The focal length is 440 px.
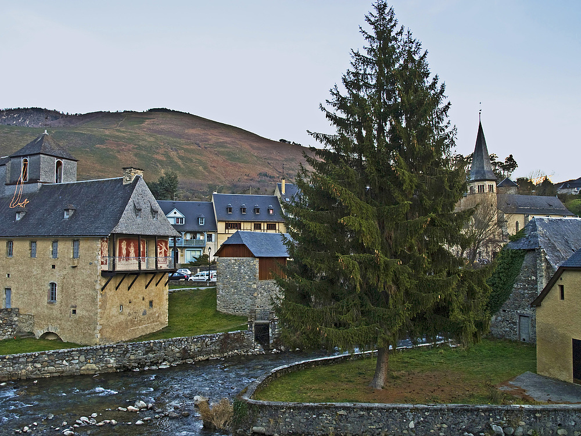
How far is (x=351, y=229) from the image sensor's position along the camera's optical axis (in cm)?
1496

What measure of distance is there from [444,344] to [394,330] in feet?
29.7

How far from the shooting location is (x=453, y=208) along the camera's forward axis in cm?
1462

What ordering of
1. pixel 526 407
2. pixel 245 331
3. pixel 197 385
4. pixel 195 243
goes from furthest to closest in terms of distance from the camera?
1. pixel 195 243
2. pixel 245 331
3. pixel 197 385
4. pixel 526 407

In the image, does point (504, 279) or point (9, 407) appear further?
point (504, 279)

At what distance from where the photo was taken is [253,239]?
110ft

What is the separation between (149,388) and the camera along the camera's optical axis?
19.7 metres

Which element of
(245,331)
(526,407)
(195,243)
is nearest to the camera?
(526,407)

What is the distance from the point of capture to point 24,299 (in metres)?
27.4

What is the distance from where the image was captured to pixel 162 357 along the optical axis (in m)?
23.8

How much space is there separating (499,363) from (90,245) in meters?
21.9

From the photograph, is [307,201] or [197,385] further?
[197,385]

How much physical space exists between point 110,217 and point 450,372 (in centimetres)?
2021

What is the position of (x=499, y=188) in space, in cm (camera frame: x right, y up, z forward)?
(3525, 504, 7362)

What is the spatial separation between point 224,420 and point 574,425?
1054 cm

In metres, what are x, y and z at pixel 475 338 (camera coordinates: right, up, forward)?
(6.16, -4.01, 14.55)

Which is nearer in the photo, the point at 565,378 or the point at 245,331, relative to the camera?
the point at 565,378

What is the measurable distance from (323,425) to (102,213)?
1939 cm

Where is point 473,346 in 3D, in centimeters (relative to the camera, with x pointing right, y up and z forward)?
(882, -621, 2112)

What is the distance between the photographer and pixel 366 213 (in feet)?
45.2

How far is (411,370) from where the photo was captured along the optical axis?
57.9ft

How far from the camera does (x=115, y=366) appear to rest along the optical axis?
890 inches

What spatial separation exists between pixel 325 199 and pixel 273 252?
1827 cm
